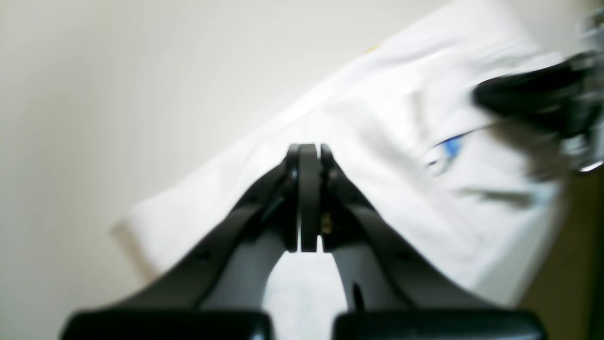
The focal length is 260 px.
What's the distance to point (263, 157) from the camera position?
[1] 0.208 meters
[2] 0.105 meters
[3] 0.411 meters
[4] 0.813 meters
1
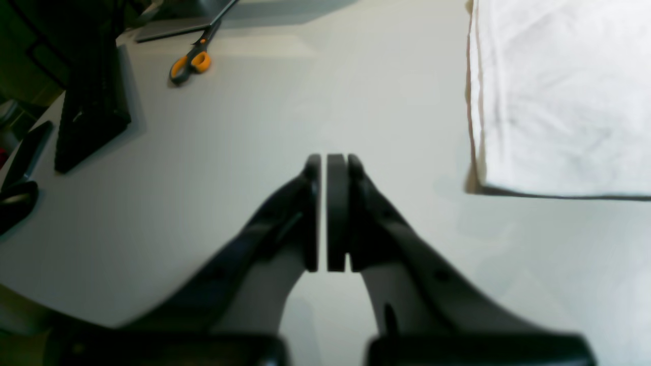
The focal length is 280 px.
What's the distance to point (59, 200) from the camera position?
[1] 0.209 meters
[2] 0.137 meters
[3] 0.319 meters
3
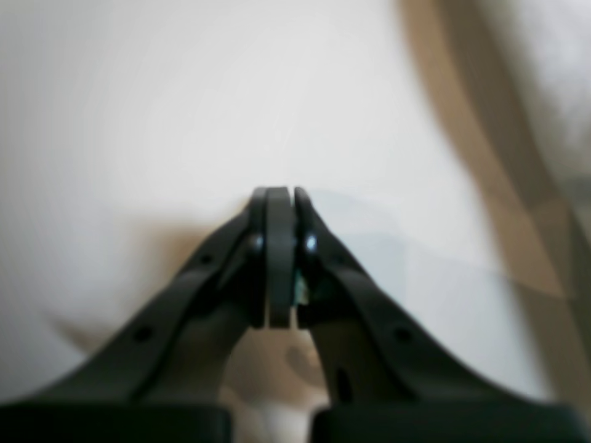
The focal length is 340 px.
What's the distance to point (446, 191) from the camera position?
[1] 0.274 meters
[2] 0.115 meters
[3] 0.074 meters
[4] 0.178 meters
2
